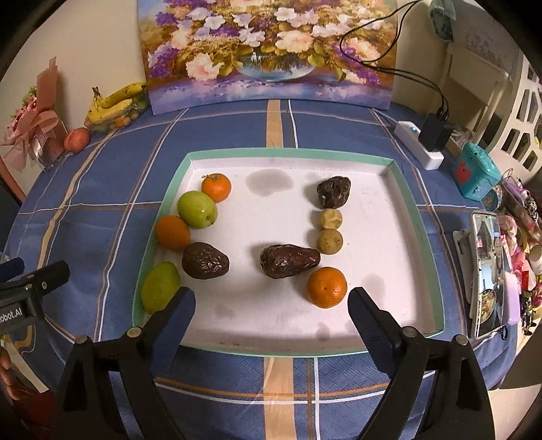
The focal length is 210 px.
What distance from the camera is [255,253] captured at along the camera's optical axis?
208 mm

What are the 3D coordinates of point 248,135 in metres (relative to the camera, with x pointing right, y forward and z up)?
(-0.035, 0.308, 0.155)

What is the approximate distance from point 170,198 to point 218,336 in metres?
0.161

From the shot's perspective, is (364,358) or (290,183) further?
(290,183)

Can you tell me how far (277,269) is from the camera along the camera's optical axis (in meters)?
0.171

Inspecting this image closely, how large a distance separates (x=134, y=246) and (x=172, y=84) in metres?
0.390

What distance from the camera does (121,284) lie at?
0.190 metres

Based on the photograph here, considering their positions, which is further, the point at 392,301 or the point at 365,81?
the point at 365,81

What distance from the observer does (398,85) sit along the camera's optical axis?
1.285 ft

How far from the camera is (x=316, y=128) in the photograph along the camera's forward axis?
1.048 ft

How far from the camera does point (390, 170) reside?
0.820ft

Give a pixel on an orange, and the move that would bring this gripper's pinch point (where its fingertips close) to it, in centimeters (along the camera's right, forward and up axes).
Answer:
(326, 287), offset (4.4, 3.0, -0.8)

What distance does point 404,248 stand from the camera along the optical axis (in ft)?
0.671

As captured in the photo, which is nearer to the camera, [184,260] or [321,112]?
[184,260]

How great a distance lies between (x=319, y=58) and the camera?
317 millimetres

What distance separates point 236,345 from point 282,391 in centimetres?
5.9

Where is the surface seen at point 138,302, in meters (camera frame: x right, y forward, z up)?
(-0.122, 0.156, -0.065)

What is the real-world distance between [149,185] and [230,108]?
0.242 metres
